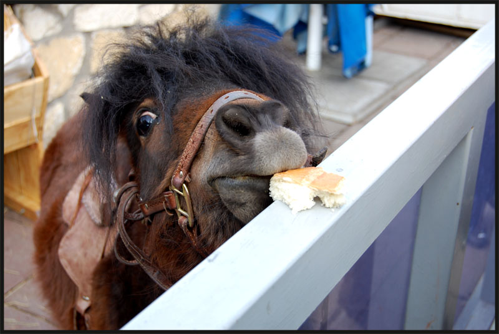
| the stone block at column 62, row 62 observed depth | 2.08 metres. |
